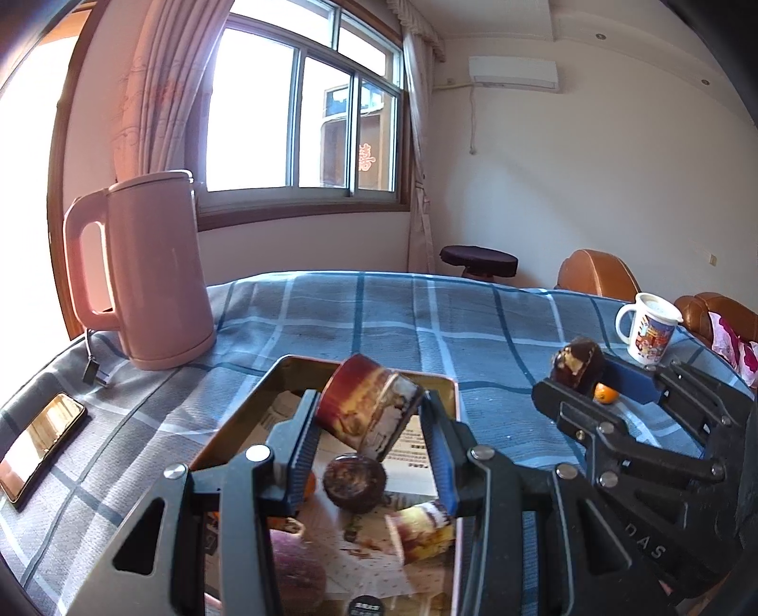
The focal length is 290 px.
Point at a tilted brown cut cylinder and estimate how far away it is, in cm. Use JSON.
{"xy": [372, 410], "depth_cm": 9.3}
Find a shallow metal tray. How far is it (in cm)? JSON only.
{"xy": [266, 394], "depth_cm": 21.7}
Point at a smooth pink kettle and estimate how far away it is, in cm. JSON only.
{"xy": [142, 270], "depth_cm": 24.8}
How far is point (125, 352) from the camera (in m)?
0.271
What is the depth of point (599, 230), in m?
1.746
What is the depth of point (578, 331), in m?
0.379
